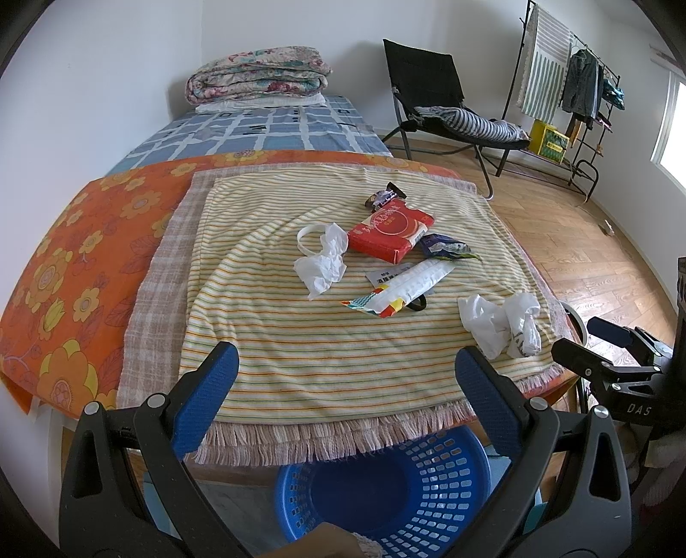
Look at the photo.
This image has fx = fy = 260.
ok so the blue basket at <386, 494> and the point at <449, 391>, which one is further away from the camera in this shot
As for the blue basket at <386, 494> and the point at <449, 391>, the farther away is the blue basket at <386, 494>.
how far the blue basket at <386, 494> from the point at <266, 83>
The direct distance between the blue basket at <386, 494> and the point at <266, 83> works out to 156.1 centimetres.
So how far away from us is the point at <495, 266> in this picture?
The depth of the point at <495, 266> is 39.6 centimetres.
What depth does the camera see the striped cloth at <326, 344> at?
The striped cloth at <326, 344> has a depth from the camera of 26.7 centimetres.
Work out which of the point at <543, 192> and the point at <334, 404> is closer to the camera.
Between the point at <543, 192> and the point at <334, 404>, the lens is nearest to the point at <334, 404>.
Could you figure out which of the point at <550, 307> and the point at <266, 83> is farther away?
Of the two, the point at <550, 307> and the point at <266, 83>, the farther is the point at <266, 83>.
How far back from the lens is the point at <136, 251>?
The distance between the lens and the point at <136, 251> is 33.5 centimetres.
